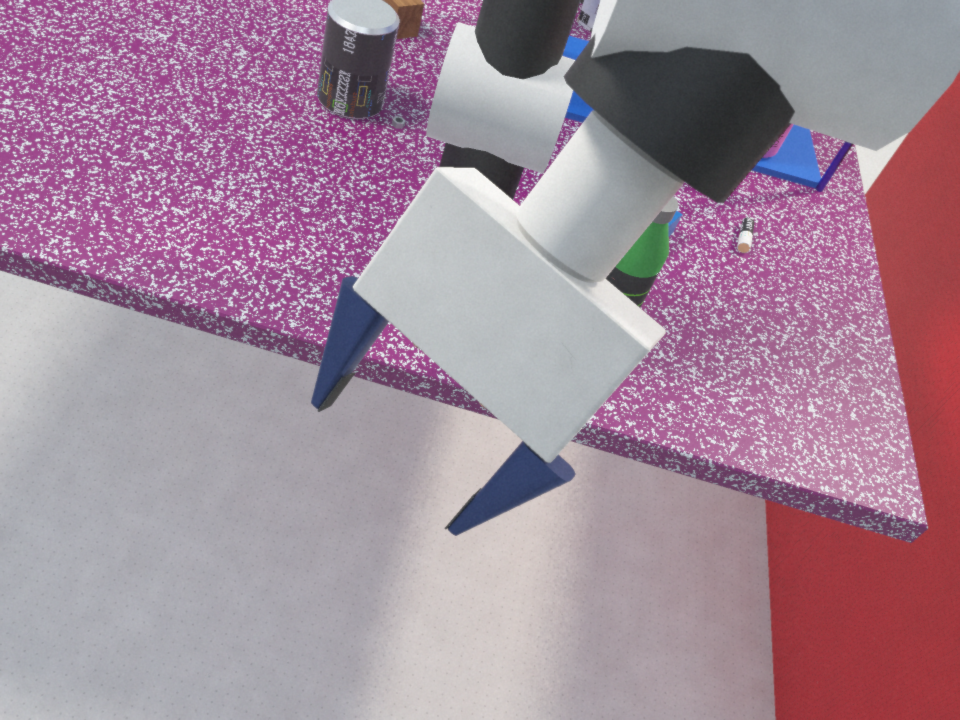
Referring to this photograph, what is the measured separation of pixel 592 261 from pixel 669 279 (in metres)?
0.66

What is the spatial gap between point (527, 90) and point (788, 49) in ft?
1.47

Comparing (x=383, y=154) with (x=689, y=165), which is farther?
(x=383, y=154)

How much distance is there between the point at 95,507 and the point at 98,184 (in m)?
0.79

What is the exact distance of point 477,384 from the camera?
1.115 ft

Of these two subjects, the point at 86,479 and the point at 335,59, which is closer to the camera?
the point at 335,59

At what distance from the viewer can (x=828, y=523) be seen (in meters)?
1.54

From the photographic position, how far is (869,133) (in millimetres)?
296

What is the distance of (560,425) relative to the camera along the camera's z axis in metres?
0.33

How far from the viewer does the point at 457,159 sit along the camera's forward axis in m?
0.76

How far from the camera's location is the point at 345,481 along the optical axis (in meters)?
1.62

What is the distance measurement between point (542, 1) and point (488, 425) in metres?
1.17

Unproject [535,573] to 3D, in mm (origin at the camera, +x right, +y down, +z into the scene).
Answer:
(96, 368, 1588)

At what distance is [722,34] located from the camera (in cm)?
27.3

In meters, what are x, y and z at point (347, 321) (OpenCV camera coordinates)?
(-0.053, -0.015, 0.367)

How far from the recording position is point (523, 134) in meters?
0.71

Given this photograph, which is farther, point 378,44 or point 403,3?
point 403,3
